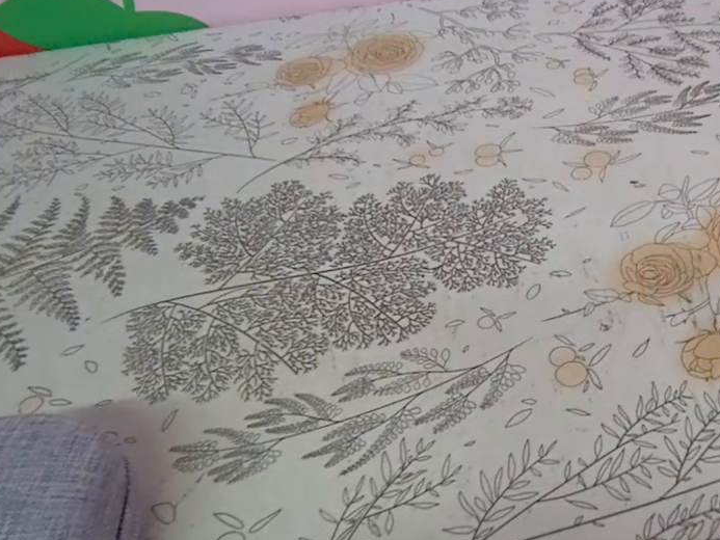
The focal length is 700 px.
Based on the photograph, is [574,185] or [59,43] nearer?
[574,185]

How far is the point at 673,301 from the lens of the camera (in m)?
0.211

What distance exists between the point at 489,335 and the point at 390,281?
0.042 meters

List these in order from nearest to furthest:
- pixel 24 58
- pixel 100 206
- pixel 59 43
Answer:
pixel 100 206, pixel 24 58, pixel 59 43

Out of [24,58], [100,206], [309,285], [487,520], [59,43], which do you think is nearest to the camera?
[487,520]

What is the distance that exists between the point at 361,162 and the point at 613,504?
16.8 centimetres

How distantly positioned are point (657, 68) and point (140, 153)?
219 mm

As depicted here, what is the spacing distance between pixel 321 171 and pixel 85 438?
12.1cm

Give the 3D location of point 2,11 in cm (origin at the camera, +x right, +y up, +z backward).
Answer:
(-17.4, 12.4, -46.1)

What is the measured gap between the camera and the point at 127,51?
388 millimetres

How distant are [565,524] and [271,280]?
0.430ft

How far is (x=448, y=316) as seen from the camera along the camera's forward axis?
23.0 cm

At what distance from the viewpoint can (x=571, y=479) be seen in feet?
0.592

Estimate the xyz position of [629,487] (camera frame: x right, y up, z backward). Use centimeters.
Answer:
(7.1, -5.5, -17.4)

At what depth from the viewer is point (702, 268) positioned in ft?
0.712

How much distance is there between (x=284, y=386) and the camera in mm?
227

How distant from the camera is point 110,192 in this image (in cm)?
31.1

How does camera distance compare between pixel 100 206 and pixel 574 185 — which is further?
pixel 100 206

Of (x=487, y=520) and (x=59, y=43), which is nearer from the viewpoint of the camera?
(x=487, y=520)

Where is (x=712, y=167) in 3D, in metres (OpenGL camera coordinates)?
(0.135, 0.039, -0.250)

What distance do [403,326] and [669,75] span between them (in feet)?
0.558

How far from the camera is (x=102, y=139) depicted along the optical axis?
0.337 m

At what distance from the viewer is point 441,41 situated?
34.4cm
